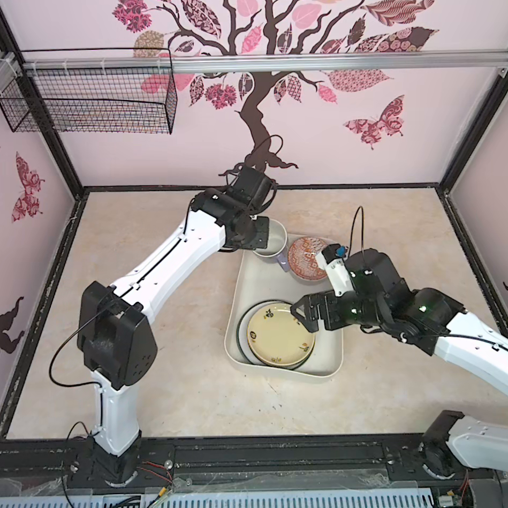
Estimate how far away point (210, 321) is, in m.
0.95
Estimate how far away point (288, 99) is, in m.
1.05
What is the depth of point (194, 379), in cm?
87.3
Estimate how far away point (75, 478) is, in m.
0.74
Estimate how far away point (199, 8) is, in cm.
85.5
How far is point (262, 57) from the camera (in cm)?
95.7
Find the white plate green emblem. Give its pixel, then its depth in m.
(243, 322), 0.917 m
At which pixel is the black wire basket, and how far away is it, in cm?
(36, 101), 98.3 cm
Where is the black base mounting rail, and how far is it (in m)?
(61, 467), 0.758 m
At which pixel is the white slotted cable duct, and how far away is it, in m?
(410, 499), 0.723 m
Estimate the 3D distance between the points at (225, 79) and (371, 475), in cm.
93.6
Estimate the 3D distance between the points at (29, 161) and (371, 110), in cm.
92.3
